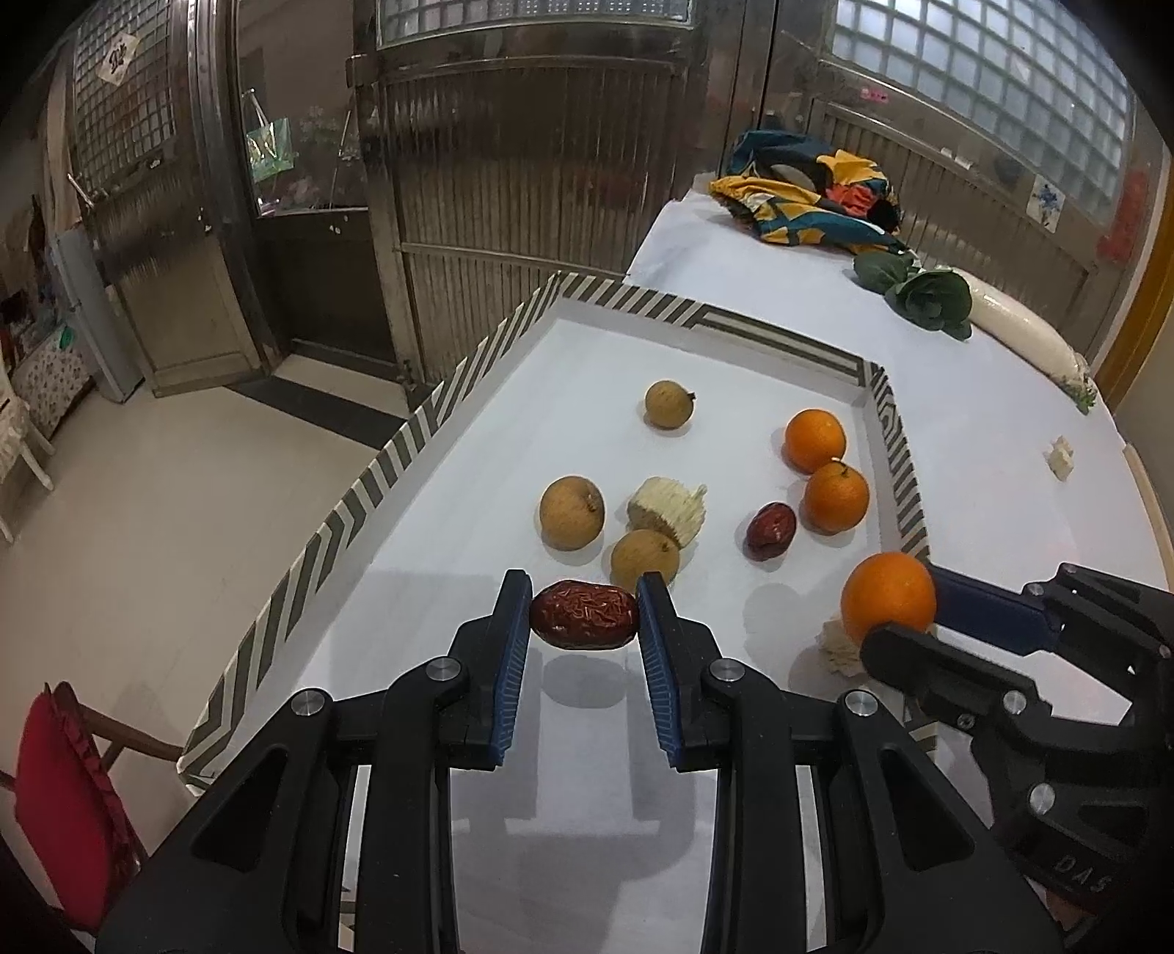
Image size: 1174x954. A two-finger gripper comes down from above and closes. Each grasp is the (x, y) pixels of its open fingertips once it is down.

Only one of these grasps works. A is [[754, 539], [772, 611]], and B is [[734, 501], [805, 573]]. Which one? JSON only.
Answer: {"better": "B", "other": "finger_hits_object"}

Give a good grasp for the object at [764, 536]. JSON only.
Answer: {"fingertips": [[729, 513], [803, 566]]}

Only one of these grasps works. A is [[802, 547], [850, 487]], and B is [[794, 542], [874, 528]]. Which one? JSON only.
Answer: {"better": "A", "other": "blocked"}

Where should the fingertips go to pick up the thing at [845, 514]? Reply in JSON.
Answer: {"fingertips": [[801, 478], [854, 545]]}

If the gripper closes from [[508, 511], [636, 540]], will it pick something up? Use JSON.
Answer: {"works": false, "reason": "blocked"}

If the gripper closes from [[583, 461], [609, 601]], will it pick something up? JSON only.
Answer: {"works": false, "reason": "blocked"}

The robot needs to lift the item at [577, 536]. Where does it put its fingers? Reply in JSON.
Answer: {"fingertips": [[533, 566], [608, 492]]}

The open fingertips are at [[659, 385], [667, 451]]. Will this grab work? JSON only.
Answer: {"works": true}

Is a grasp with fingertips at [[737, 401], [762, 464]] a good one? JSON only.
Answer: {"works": false, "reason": "misses"}

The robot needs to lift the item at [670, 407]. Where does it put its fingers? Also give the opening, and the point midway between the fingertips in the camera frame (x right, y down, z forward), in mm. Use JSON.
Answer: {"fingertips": [[635, 384], [690, 455]], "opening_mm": 57, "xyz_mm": [42, -32, 230]}

